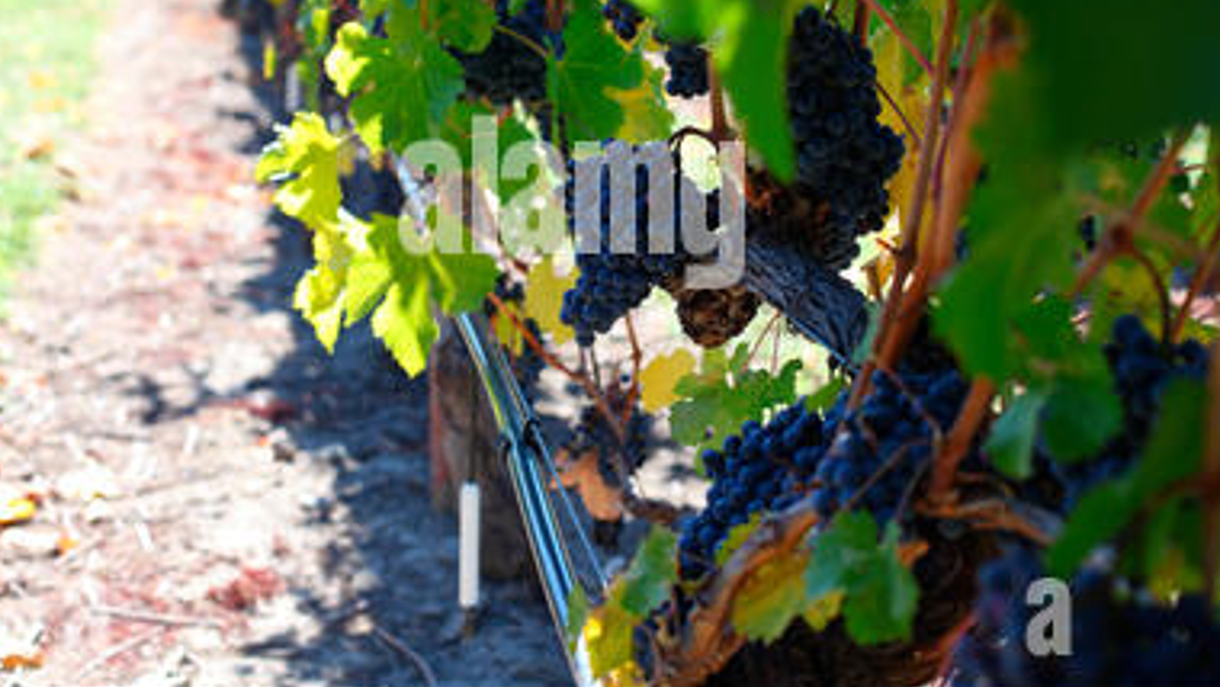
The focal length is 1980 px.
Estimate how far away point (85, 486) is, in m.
4.147
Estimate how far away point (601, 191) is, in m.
2.021
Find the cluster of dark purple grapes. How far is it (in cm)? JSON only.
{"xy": [1096, 637], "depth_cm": 124.5}
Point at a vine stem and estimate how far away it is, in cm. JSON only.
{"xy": [1218, 444], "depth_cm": 113.6}
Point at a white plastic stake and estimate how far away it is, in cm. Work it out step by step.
Location: (470, 544)
Edges: (470, 479), (470, 608)
Size in pixels = 608 - 479 = 129 px
Actual size ≈ 21.8 cm
Distance from the camera = focal length × actual size / size in pixels = 1980 × 21.8 / 129 = 334.6 cm
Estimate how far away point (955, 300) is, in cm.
118.5
